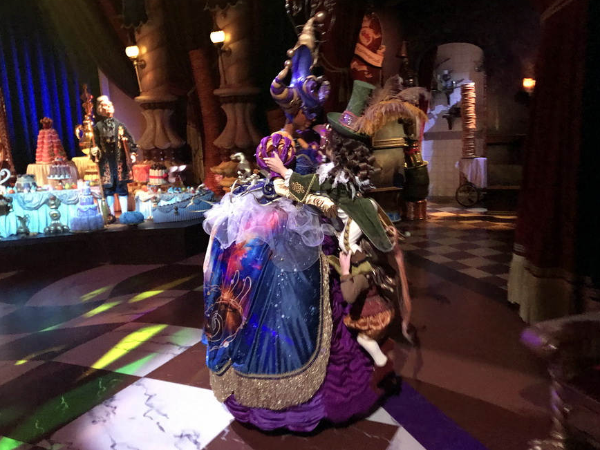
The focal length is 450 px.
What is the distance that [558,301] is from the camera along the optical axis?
2.75 meters

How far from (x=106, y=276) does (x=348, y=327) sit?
135 inches

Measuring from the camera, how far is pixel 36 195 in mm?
5241

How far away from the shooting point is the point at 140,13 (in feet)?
21.9

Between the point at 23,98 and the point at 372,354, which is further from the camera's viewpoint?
the point at 23,98

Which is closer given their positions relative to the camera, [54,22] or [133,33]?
[133,33]

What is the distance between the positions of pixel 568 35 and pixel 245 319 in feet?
7.84

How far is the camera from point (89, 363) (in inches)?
106

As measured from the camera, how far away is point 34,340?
3.08 metres

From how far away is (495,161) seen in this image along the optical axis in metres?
8.27

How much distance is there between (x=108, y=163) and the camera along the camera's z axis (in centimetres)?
575

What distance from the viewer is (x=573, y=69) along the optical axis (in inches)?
101

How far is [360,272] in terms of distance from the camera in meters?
1.86

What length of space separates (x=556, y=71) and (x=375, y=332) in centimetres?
201

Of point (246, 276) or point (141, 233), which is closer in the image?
point (246, 276)

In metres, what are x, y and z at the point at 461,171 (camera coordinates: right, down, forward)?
(3.00, -0.99, 8.45)

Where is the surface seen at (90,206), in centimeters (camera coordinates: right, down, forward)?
(-245, -22, 528)

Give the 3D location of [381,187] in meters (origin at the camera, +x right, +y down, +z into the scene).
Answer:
(1.26, -0.58, 7.03)

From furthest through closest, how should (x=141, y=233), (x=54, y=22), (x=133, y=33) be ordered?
1. (x=54, y=22)
2. (x=133, y=33)
3. (x=141, y=233)

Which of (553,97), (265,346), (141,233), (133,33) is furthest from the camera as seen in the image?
(133,33)

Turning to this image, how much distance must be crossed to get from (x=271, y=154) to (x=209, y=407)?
1.22m

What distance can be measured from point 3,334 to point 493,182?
7.69m

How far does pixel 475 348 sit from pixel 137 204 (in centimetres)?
488
